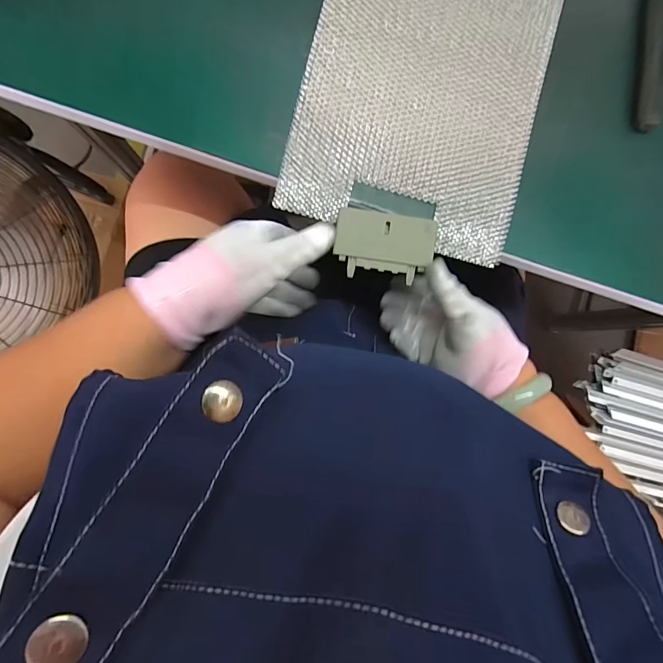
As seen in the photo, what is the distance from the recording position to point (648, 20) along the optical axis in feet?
1.177

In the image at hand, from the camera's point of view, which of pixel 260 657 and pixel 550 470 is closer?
pixel 260 657

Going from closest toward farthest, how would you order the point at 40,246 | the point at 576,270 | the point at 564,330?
1. the point at 576,270
2. the point at 40,246
3. the point at 564,330

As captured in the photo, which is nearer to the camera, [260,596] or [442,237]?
[260,596]

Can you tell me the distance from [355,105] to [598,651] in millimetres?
374

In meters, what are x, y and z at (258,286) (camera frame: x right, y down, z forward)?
(-0.051, -0.032, 0.278)

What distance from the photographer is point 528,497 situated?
0.186 meters

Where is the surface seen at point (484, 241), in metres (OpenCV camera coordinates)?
(0.134, -0.079, 0.350)

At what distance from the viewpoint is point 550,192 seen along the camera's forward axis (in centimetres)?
46.8

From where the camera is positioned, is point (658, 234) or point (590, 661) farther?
point (658, 234)

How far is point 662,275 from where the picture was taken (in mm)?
406

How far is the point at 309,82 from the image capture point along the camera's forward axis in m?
0.334

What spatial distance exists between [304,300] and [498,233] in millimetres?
181

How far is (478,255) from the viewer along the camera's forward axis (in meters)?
0.350

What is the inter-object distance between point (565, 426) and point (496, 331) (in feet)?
0.297

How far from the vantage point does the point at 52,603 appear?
0.111 m

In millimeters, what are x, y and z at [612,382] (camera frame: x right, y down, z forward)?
(359, 65, 508)

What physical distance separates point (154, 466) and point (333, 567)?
7.5cm

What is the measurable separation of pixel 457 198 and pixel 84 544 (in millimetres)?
344

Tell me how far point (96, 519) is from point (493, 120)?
0.395m

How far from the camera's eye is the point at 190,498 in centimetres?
13.1

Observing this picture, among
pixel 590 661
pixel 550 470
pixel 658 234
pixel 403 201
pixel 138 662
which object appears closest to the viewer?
pixel 138 662

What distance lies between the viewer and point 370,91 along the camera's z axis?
343 millimetres
